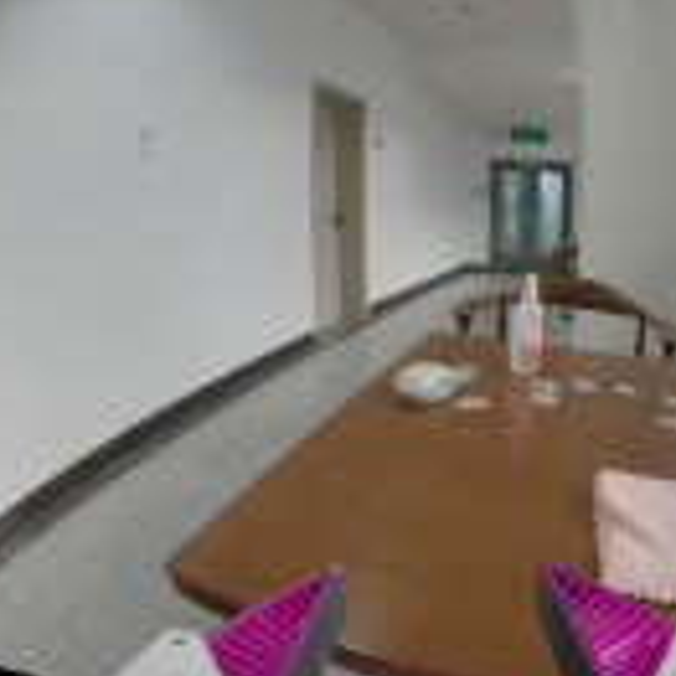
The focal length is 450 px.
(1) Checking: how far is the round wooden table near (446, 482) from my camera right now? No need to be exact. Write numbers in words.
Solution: thirty-nine centimetres
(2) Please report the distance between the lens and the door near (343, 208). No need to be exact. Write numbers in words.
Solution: four hundred six centimetres
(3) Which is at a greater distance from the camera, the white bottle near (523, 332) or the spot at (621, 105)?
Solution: the spot at (621, 105)
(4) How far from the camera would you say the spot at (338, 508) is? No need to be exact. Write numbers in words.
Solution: thirty-six centimetres
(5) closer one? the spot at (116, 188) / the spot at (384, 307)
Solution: the spot at (116, 188)
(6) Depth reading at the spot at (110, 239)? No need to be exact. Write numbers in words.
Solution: one hundred eighty-four centimetres
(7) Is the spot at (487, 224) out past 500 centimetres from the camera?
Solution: yes
